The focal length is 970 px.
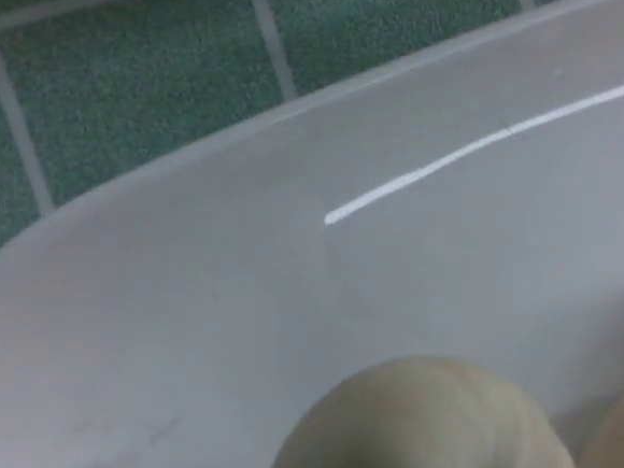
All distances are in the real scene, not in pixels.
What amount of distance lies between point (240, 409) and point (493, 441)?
7.0 cm

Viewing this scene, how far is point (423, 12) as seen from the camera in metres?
0.185

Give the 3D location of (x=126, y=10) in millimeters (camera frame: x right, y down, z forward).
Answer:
(-33, -40, 183)

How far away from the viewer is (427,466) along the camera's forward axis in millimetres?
105

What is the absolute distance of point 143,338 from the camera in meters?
0.168

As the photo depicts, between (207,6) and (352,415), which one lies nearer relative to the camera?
(352,415)

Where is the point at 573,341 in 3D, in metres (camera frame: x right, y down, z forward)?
(0.048, 0.020, 0.175)

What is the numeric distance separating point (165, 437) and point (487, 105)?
82 millimetres

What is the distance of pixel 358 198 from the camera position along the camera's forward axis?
6.84 inches

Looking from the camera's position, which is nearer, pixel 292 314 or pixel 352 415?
pixel 352 415

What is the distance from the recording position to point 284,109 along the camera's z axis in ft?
0.545

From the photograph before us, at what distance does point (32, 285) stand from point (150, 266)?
0.75 inches

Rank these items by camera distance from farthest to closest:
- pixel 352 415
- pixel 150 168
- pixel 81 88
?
pixel 81 88 → pixel 150 168 → pixel 352 415

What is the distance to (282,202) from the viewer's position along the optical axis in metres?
0.171

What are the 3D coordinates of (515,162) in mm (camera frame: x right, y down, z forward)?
(37, -13, 176)

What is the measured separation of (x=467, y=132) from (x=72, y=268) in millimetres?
72

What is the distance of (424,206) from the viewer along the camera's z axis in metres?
0.174

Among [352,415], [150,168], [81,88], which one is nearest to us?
[352,415]

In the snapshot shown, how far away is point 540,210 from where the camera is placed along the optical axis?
0.576 ft

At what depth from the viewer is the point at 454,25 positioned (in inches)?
7.28

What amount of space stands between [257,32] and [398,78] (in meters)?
0.031

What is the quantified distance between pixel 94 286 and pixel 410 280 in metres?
0.054
